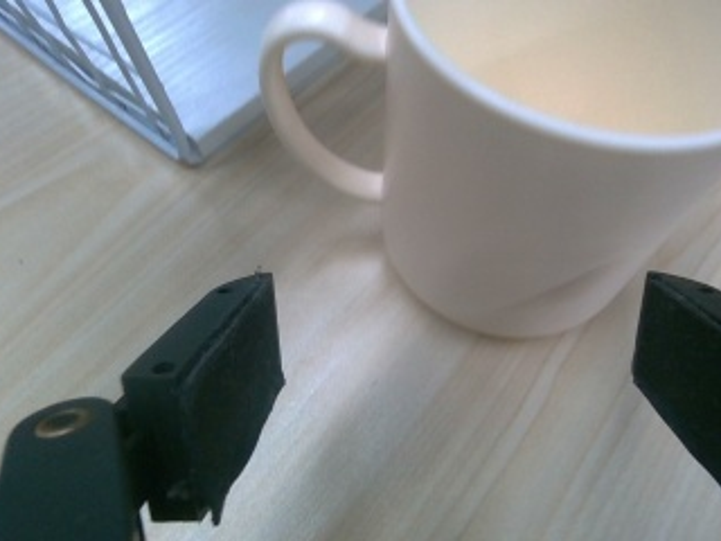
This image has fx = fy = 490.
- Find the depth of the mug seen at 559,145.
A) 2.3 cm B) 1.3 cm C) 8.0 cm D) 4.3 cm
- C)
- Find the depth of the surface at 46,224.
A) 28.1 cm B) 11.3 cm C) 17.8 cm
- C)
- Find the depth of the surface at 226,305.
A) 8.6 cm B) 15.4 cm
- A)
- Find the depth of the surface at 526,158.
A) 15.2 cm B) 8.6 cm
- B)
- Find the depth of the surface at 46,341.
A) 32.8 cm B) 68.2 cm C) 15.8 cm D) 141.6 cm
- C)
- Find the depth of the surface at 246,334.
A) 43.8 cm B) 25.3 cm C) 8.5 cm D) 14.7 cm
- C)
